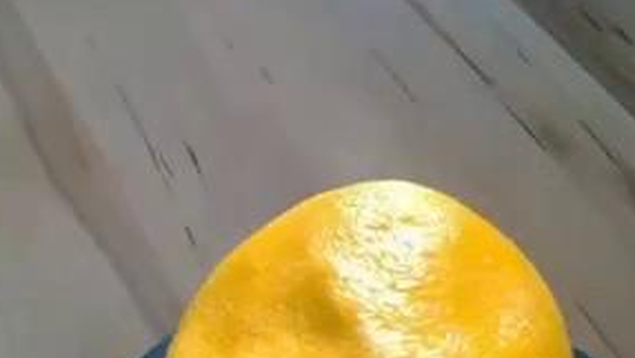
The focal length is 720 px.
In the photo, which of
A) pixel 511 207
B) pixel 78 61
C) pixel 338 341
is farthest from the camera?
pixel 78 61

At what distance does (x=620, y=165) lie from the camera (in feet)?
0.428

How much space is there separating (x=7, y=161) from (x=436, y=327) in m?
0.098

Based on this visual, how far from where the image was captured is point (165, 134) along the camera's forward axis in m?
0.138

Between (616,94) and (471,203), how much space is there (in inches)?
1.43

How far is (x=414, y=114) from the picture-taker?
138 mm

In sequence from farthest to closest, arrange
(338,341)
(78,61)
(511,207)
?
(78,61) → (511,207) → (338,341)

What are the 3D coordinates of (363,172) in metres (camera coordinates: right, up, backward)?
(0.008, 0.001, -0.132)

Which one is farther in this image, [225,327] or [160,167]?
[160,167]

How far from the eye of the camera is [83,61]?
0.486 ft

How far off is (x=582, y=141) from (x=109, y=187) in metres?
0.087

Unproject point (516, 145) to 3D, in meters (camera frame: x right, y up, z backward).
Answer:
(0.036, 0.006, -0.134)

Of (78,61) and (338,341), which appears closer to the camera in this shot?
(338,341)

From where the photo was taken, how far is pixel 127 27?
15.2 cm

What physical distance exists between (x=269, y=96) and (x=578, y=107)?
58mm

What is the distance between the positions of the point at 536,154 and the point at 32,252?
9.3cm

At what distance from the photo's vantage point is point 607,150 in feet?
0.434

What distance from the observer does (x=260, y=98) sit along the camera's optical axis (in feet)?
0.464

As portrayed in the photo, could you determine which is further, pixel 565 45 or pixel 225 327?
pixel 565 45

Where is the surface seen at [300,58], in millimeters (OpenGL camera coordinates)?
(-3, 24, -146)

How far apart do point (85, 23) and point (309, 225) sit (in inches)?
3.67

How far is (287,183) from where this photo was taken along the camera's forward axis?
0.433 feet

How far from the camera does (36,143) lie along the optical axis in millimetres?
139
